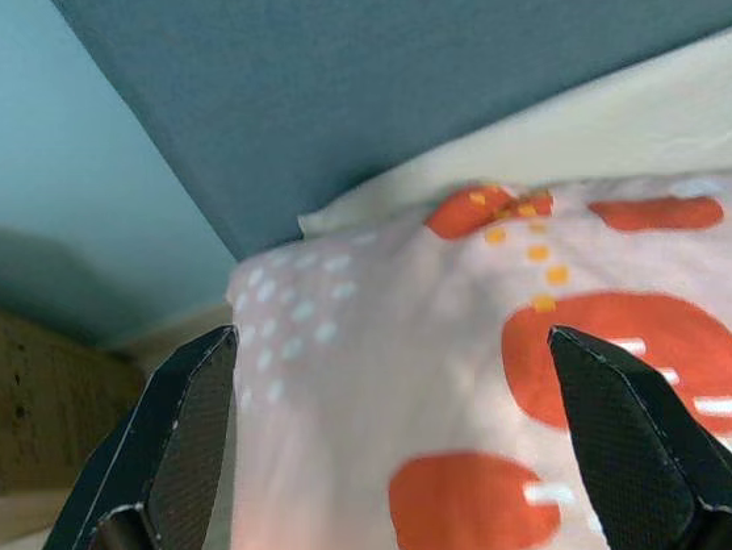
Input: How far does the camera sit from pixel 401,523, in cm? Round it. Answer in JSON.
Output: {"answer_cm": 18}
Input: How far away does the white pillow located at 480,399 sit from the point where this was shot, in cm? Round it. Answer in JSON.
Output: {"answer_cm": 18}
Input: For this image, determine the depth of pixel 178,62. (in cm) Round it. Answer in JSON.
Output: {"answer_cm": 26}
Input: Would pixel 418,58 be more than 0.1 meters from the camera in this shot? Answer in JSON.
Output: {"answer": true}
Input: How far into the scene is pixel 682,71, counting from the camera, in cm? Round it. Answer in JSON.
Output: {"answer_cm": 42}
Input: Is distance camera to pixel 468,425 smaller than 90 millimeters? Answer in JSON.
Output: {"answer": false}
